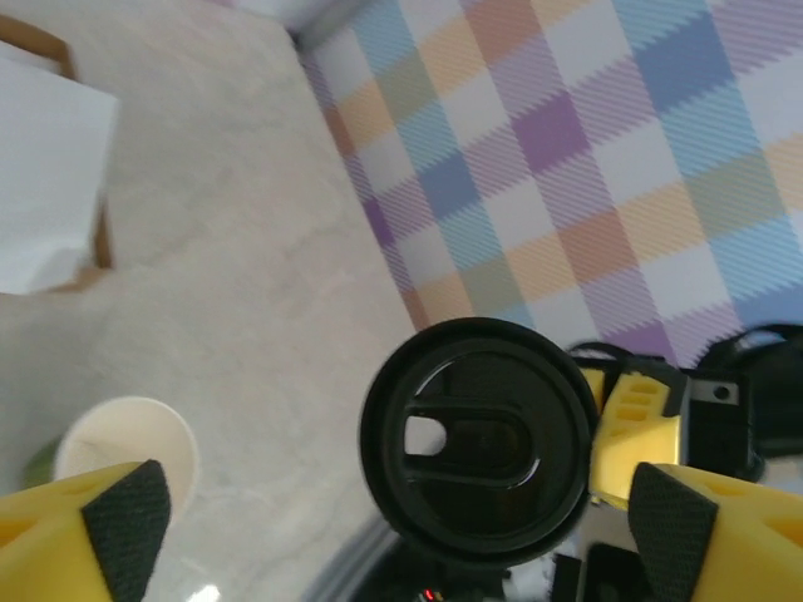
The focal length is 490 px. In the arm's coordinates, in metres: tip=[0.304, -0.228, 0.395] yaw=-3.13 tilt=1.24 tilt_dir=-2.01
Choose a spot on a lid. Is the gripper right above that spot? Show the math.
Lid: at (477, 433)
Where the gripper would land: left of the picture
Gap right in the picture ~ 0.076 m
Gap up in the picture ~ 0.034 m
Picture right, in the arm's axes = (cos(yaw), sin(yaw)) = (cos(-3.13), sin(-3.13)) = (-1.000, -0.012)
Picture up, in the arm's axes = (-sin(yaw), cos(yaw)) = (0.012, -1.000)
Move = gap right * picture right + gap up * picture up = 0.076 * (-1.000, -0.012) + 0.034 * (0.012, -1.000) = (-0.076, -0.035) m
Target = tip + move = (0.304, -0.228) + (-0.076, -0.035) = (0.228, -0.263) m
Length of the move = sqrt((-0.076)**2 + (-0.035)**2) = 0.084 m
Lined up (within 0.02 m)? 0.084 >= 0.02, so no
